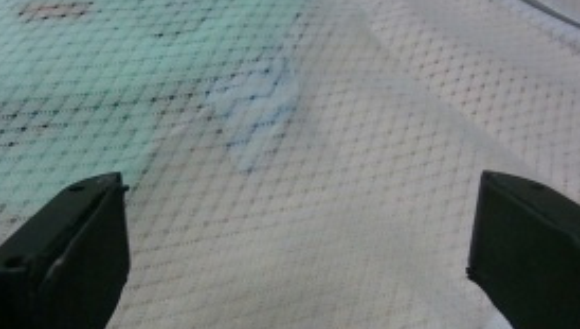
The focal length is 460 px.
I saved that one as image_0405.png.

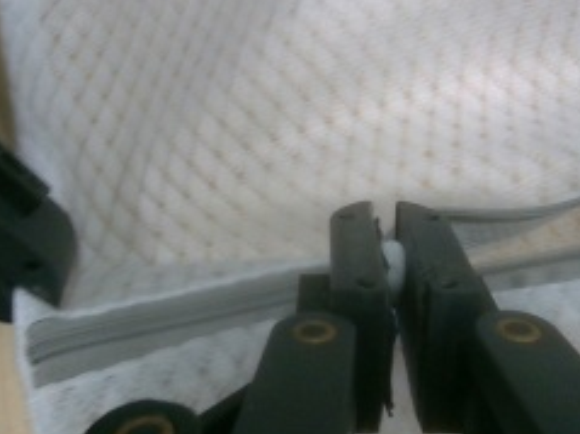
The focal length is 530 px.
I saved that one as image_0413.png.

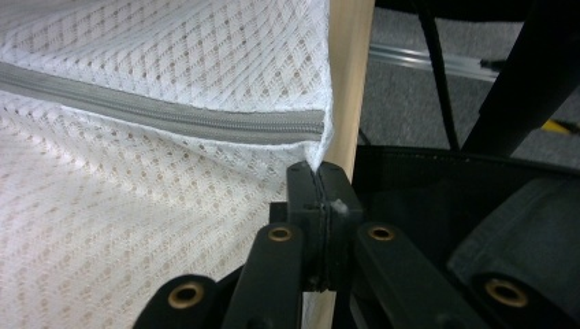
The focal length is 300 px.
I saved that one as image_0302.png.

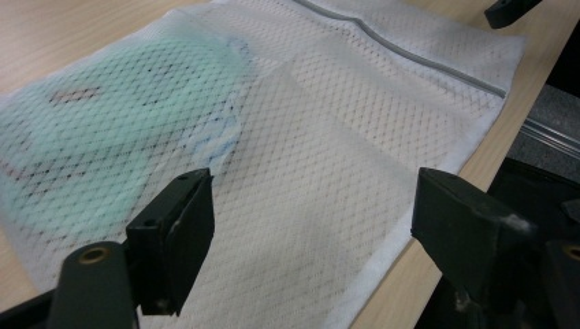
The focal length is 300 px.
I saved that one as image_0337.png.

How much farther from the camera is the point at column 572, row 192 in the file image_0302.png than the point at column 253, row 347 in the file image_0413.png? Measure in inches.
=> 2.5 in.
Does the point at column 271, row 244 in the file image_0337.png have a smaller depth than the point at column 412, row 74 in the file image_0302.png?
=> Yes.
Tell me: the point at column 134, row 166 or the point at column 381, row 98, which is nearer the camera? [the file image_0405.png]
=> The point at column 134, row 166.
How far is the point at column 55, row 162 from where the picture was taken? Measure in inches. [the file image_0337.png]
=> 6.8 in.
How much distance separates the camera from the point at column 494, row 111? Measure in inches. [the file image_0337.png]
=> 9.4 in.
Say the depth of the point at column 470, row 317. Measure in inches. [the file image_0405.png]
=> 6.6 in.
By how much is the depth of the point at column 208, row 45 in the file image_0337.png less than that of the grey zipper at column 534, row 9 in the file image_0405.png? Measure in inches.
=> 1.8 in.
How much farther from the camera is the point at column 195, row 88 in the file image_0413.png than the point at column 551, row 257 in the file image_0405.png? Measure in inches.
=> 2.5 in.
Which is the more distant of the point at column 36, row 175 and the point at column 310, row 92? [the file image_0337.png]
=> The point at column 310, row 92.
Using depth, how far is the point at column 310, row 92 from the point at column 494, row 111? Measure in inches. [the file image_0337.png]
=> 5.9 in.
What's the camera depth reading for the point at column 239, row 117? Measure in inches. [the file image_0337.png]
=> 8.3 in.
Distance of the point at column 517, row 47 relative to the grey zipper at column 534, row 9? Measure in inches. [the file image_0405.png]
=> 1.6 in.
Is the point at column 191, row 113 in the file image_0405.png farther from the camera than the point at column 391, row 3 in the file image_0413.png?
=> Yes.
